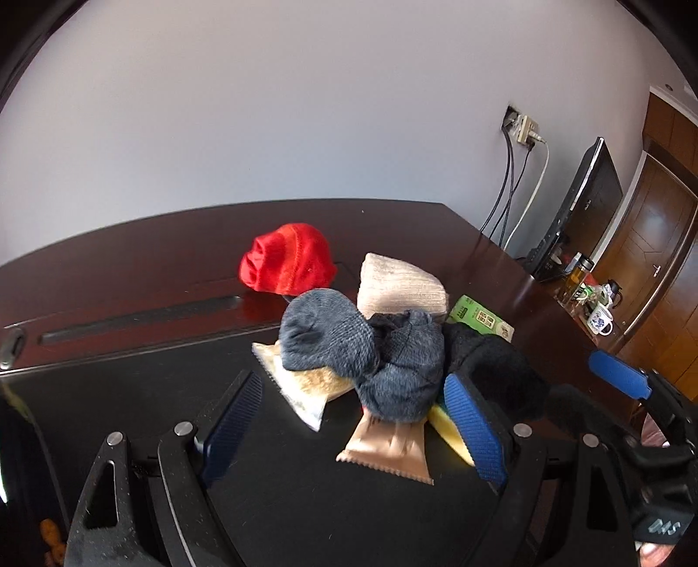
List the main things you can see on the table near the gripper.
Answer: There are bundled fabric items in red, beige, dark grey and black, some wrapped packets, a green packet or card, and something yellow partly hidden underneath.
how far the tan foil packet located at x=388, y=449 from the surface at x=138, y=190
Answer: roughly 0.382 m
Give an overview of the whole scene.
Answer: A pile of rolled fabric items and small packets sits on a dark table, with black gripper parts with blue pads in the foreground. Behind the table is a plain pale wall with an outlet and cables. A dark screen, a mug and a wooden door are visible on the right.
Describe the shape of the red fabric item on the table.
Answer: It is a rounded, bunched-up lump.
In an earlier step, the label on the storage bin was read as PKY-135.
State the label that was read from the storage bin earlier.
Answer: The storage bin's label was read as PKY-135.
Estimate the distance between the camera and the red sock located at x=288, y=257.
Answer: Roughly 0.192 m from the viewpoint.
